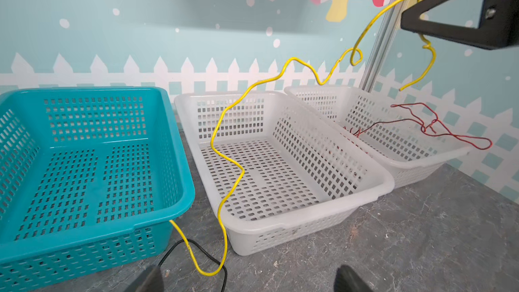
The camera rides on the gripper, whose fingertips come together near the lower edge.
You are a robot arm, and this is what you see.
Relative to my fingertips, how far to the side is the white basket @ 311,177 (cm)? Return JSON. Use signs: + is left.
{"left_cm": -13.1}
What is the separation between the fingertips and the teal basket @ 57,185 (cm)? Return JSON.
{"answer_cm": 41.4}
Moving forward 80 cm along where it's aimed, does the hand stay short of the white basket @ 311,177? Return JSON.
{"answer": false}
